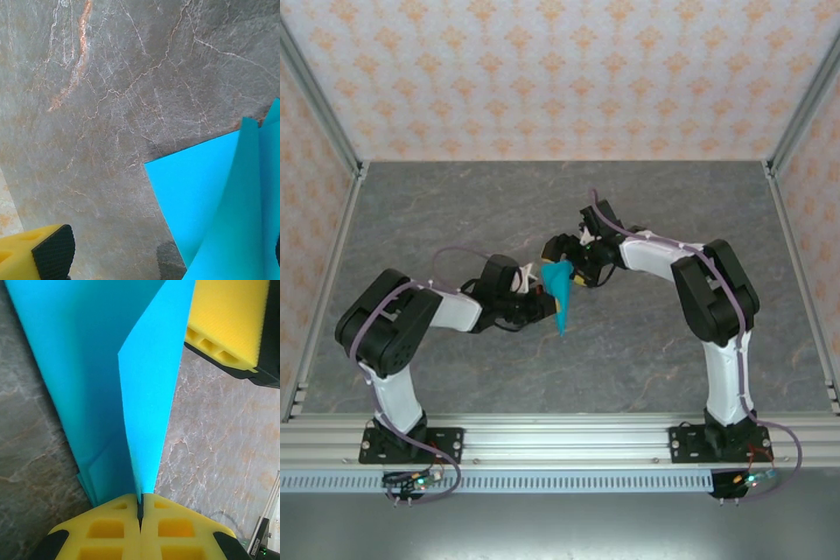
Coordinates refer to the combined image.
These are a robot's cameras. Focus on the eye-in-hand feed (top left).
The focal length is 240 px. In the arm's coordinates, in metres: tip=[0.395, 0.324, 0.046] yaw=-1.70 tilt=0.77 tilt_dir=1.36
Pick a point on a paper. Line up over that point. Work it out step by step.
Paper: at (236, 203)
Spot straight below the gripper: (214, 207)
Gap right in the image ≈ 0.016 m
Gap up in the image ≈ 0.017 m
Image right, in the arm's axes = (cos(yaw), sin(yaw)) = (cos(-1.70), sin(-1.70)) = (-0.129, -0.992)
Image up, in the arm's axes = (-sin(yaw), cos(yaw)) = (0.992, -0.129)
Move = gap right × image right + gap up × image up = 0.016 × (-0.129, -0.992) + 0.017 × (0.992, -0.129) = (0.015, -0.018) m
New position = tip + move = (0.395, 0.324) + (0.015, -0.018) = (0.410, 0.306) m
Distance to move = √(0.015² + (-0.018)²) = 0.023 m
Lined up to begin with (within 0.02 m)? 0.023 ≥ 0.02, so no
